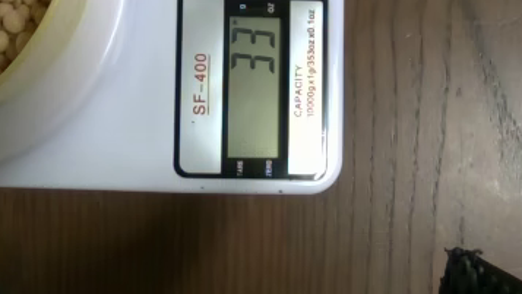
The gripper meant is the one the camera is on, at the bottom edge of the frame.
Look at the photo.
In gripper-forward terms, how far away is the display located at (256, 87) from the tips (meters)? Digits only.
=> 0.091
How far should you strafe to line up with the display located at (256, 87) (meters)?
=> right: 0.014
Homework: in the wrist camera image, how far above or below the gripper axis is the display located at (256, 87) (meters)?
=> up: 0.005
